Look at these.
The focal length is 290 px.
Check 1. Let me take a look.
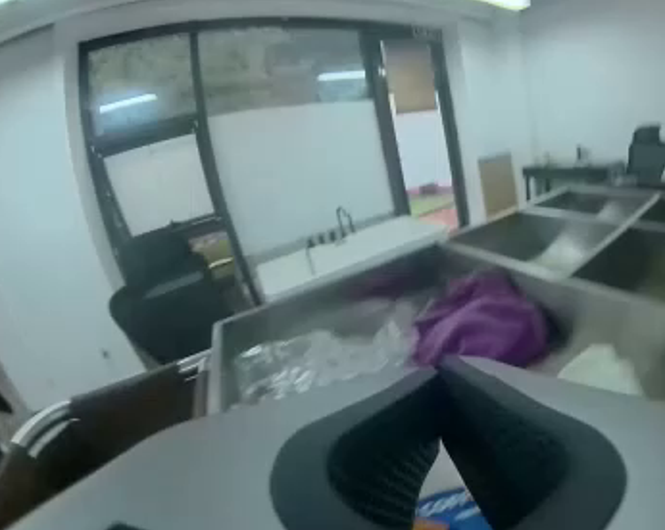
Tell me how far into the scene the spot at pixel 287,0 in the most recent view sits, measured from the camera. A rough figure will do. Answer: Around 6 ft.
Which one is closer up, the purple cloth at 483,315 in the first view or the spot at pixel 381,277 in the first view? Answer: The purple cloth at 483,315 in the first view.
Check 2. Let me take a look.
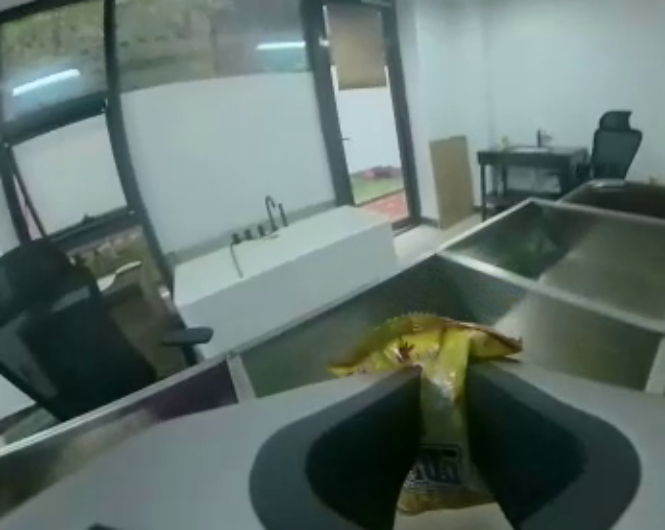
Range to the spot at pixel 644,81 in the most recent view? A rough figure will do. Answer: Around 4 ft.
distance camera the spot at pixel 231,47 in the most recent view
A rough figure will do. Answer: Around 6 ft.
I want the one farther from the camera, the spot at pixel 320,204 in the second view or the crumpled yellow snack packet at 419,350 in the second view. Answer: The spot at pixel 320,204 in the second view.
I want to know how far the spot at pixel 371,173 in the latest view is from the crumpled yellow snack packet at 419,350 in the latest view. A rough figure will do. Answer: Around 9 ft.
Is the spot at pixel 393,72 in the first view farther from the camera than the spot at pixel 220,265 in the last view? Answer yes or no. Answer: Yes.
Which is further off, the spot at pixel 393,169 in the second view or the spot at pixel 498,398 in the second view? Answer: The spot at pixel 393,169 in the second view.
